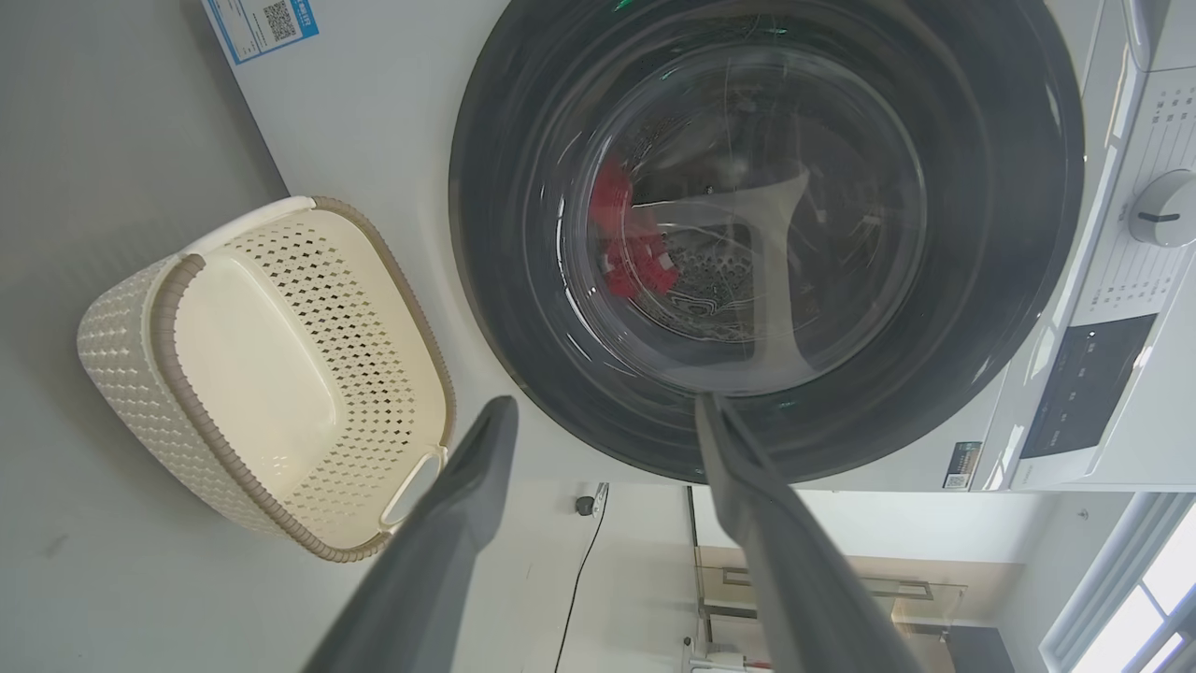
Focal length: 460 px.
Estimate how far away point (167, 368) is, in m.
0.245
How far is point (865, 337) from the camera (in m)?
0.408
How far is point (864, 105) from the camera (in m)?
0.340
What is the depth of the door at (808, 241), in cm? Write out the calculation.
True size ≈ 46.4 cm
Opposite edges: (454, 241), (1070, 241)
Size in the image = 1070 - 454 = 616 px
Distance from the camera = focal length × true size / size in the image = 460 × 46.4 / 616 = 34.6 cm
